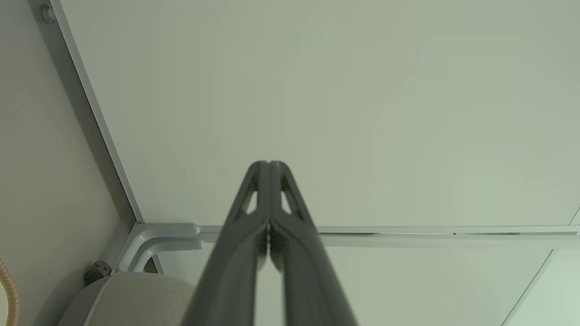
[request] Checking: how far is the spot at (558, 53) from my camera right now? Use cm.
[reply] Around 67.3cm
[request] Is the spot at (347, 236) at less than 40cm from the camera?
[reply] No
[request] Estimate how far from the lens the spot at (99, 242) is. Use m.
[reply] Around 0.857m
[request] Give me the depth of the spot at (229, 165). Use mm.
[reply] Around 825mm
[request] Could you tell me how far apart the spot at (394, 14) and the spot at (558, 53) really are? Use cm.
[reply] Around 33.7cm
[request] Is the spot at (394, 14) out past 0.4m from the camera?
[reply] Yes
